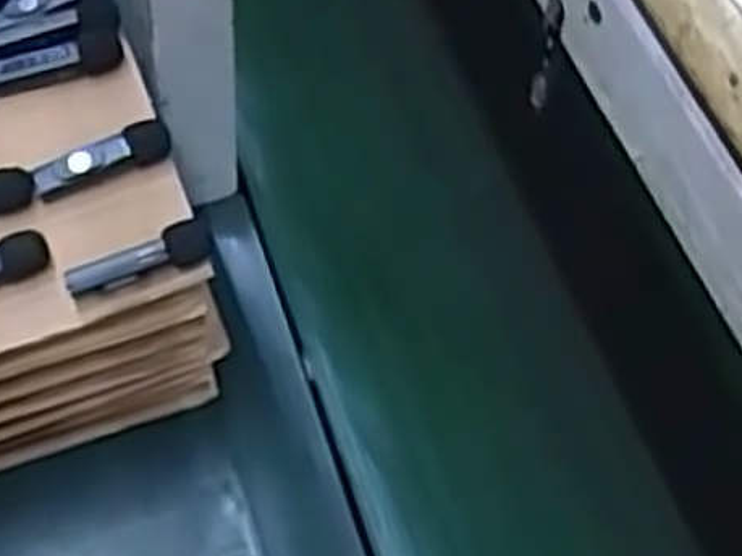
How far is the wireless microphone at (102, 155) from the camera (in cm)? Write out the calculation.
Edge pixels: (33, 184), (169, 136)
True size parallel to the image plane ≈ 6.6 cm
Apparent size = √((169 - 33)² + (184 - 136)²) = 144 px
Focal length ≈ 1230 px
Distance from the camera = focal length · true size / apparent size = 1230 · 6.6 / 144 = 56.4 cm
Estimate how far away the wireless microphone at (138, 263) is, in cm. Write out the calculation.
Edge pixels: (71, 296), (211, 233)
True size parallel to the image plane ≈ 6.7 cm
Apparent size = √((211 - 71)² + (296 - 233)²) = 154 px
Distance from the camera = focal length · true size / apparent size = 1230 · 6.7 / 154 = 53.5 cm
